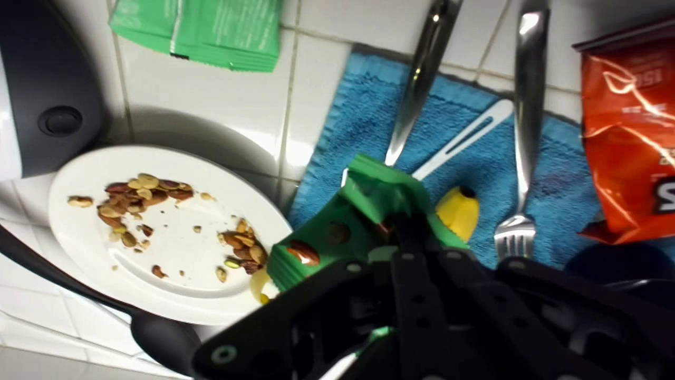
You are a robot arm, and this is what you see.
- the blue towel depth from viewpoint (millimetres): 272
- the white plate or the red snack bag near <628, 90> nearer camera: red snack bag
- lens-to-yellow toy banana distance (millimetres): 259
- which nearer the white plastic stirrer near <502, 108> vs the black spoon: white plastic stirrer
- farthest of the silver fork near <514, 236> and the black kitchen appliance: silver fork
